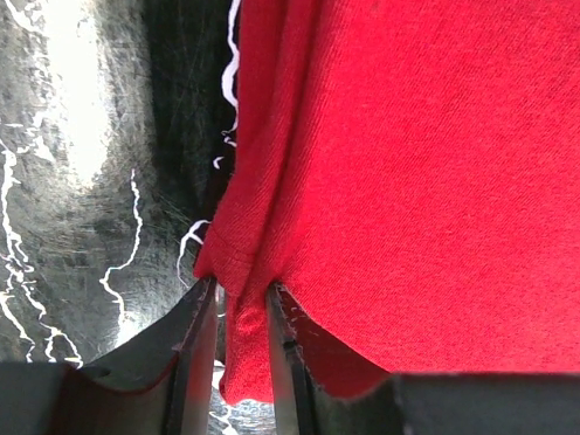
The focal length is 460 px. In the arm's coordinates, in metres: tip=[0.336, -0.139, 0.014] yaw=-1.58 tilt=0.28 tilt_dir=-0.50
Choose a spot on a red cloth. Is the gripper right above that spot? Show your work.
Red cloth: at (426, 183)
Spot straight below the gripper: (241, 293)
Error right in the picture ~ 0.050 m
Error up in the picture ~ 0.043 m
Picture right, in the arm's axes = (cos(yaw), sin(yaw)) = (cos(-1.58), sin(-1.58)) = (-0.009, -1.000)
Picture up, in the arm's axes = (-sin(yaw), cos(yaw)) = (1.000, -0.009)
Move = error right * picture right + error up * picture up = 0.050 * (-0.009, -1.000) + 0.043 * (1.000, -0.009) = (0.043, -0.050) m
New position = tip + move = (0.336, -0.139) + (0.043, -0.050) = (0.379, -0.189) m
Length of the move = sqrt(0.043**2 + (-0.050)**2) = 0.066 m
Lined up (within 0.02 m)? 0.066 >= 0.02, so no
